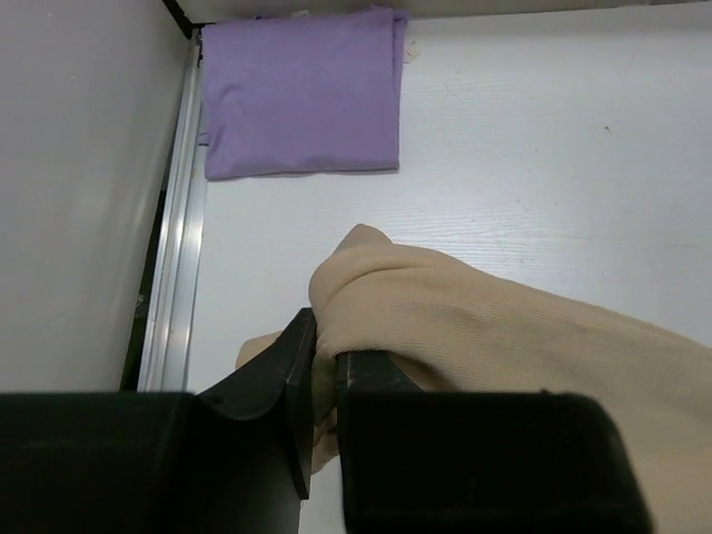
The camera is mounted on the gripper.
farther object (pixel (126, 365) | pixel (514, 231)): pixel (126, 365)
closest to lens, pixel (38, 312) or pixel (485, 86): pixel (38, 312)
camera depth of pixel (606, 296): 48.6 centimeters
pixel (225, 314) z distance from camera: 54.3 centimeters
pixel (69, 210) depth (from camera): 47.2 centimeters
